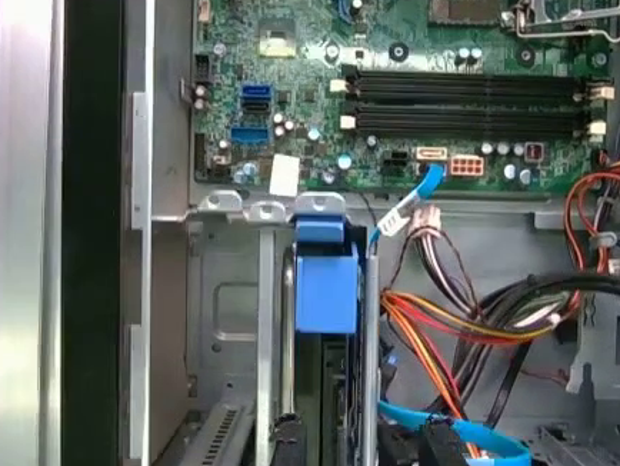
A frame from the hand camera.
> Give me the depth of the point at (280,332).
about 204 mm
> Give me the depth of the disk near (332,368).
about 199 mm
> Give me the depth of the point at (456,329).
about 274 mm
